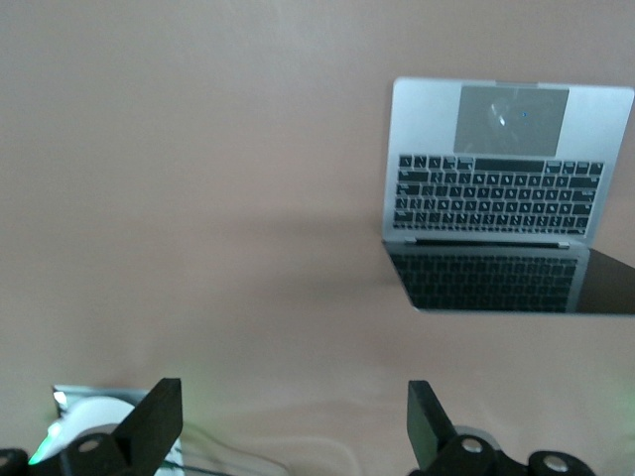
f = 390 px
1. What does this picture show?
An open laptop lies on a plain, brownish-grey surface, with two dark gripper fingers and a partly visible white object with a green glow at the bottom edge.
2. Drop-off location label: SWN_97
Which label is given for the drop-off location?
The drop-off location is labelled SWN_97.
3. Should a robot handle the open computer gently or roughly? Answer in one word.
Gently
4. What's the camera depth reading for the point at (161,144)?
49.5 centimeters
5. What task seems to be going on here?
A robot gripper seems to be positioned over a table, perhaps about to work with the open laptop.
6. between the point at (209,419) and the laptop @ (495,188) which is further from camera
the point at (209,419)
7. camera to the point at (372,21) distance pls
45.1 centimeters
